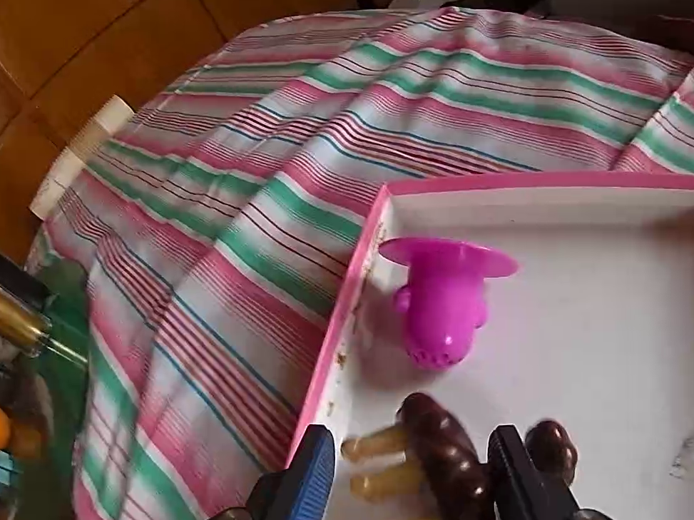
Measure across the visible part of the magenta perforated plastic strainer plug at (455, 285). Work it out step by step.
True size ≈ 4.3 cm
Endpoints: (443, 239), (471, 347)
Apparent size = √((471 - 443)² + (347 - 239)²) = 112 px
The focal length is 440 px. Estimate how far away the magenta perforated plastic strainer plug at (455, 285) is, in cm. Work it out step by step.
Depth = focal length × true size / apparent size = 440 × 4.3 / 112 = 16.9 cm
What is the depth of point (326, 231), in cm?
25.5
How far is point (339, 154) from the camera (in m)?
0.291
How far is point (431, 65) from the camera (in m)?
0.319
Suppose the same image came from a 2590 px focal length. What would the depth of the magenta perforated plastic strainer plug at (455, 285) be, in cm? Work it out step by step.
Depth = focal length × true size / apparent size = 2590 × 4.3 / 112 = 99.4 cm
